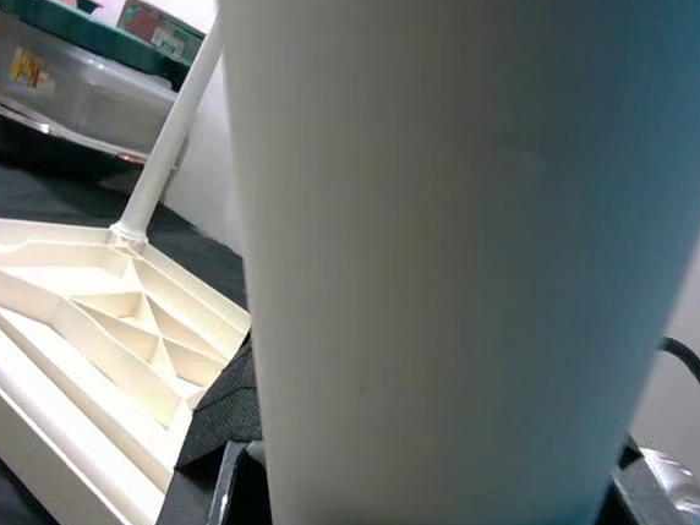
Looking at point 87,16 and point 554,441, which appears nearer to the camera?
point 554,441

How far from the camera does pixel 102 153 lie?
2.288 feet

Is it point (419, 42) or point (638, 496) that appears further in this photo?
point (638, 496)

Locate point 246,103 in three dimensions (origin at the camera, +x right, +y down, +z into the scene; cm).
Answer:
(-1.1, -1.7, 5.1)

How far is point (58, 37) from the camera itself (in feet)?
2.225

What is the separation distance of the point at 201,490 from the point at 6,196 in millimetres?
643

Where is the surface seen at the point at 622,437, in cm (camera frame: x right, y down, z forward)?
(3.5, 2.2, 6.3)

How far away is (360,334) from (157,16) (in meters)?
0.968

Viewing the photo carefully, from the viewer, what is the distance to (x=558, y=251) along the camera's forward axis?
4.7cm

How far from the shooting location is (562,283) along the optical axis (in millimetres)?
48

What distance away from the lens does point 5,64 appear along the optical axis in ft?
2.204

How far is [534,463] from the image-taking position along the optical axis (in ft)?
0.183

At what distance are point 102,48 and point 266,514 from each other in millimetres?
812

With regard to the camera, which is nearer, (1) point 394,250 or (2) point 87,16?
(1) point 394,250

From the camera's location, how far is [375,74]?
0.045 metres

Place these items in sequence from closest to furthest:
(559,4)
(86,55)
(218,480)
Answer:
(559,4)
(218,480)
(86,55)

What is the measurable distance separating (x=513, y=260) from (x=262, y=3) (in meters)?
0.036

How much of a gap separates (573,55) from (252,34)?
0.100ft

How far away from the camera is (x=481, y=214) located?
1.83 inches

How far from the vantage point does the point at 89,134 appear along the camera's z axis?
27.59 inches

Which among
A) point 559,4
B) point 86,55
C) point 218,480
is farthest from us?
point 86,55

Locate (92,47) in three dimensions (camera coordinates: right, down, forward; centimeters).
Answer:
(-37.1, -31.0, 70.0)
